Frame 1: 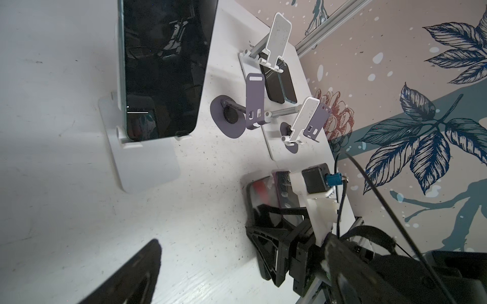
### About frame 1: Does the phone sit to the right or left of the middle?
Left.

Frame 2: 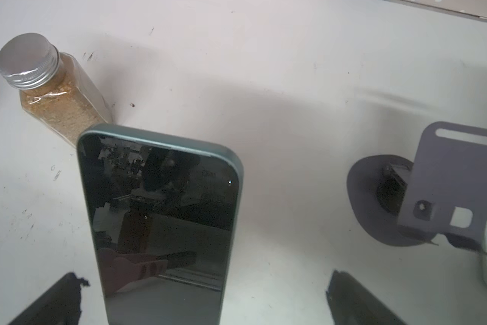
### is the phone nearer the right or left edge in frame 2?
Left.

